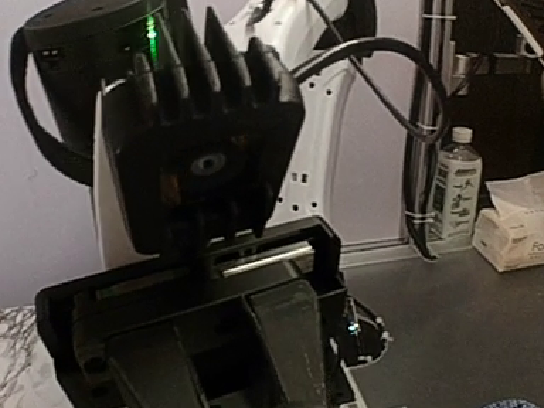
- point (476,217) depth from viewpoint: 75.6 centimeters
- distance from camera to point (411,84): 66.5 centimeters
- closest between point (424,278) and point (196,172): point (196,172)
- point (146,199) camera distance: 9.1 centimeters
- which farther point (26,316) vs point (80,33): point (26,316)
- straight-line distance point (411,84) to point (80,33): 59.2 centimeters
